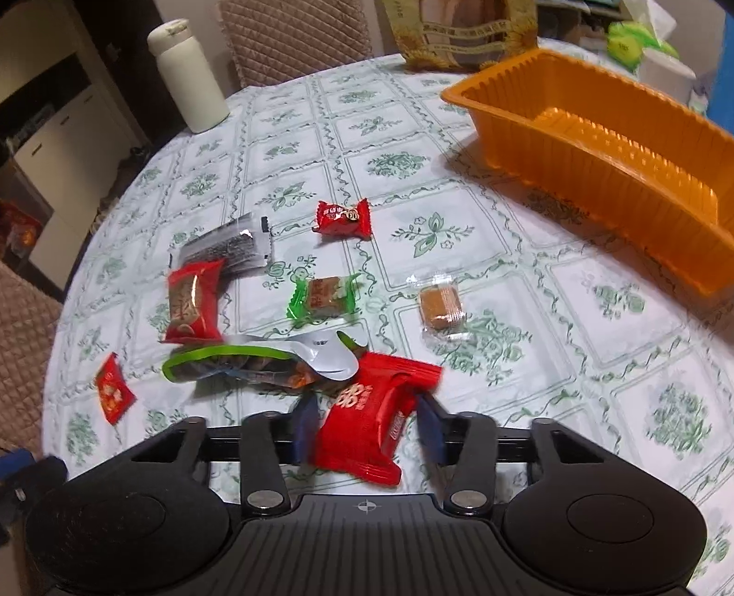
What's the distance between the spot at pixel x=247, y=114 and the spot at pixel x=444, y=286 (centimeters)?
Approximately 40 centimeters.
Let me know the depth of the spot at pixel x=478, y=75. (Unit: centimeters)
It's 24 centimeters away.
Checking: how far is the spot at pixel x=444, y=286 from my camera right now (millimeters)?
The spot at pixel x=444, y=286 sits about 207 millimeters away.
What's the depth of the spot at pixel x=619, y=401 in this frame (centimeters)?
About 14 centimeters from the camera.
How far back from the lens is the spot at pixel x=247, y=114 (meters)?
Looks like 0.42 meters.
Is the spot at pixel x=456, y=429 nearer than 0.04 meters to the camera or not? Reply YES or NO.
NO
